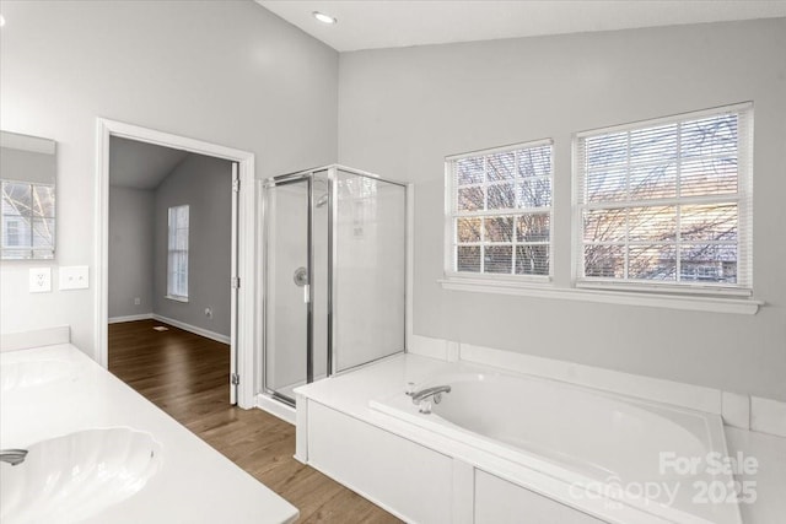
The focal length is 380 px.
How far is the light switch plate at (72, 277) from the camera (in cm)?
207.4
